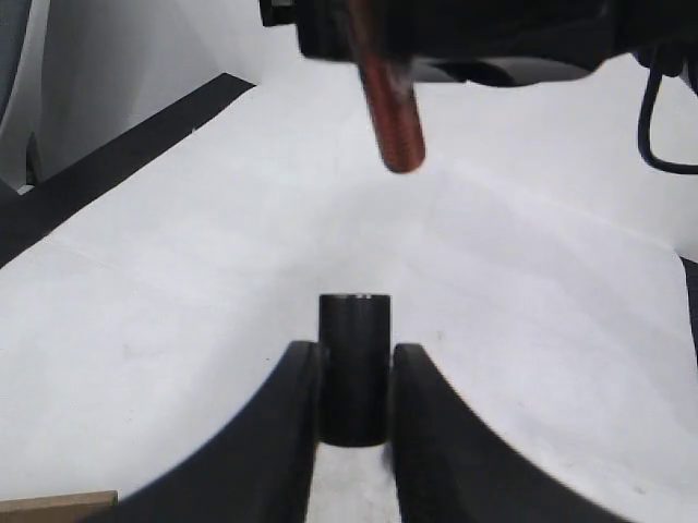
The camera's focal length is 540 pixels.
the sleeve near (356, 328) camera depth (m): 0.113
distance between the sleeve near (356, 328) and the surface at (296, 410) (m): 0.030
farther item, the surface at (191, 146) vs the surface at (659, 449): surface at (191, 146)
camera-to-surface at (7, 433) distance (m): 0.325
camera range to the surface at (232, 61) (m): 0.711
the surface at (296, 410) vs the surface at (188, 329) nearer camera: surface at (296, 410)
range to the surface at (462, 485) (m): 0.067
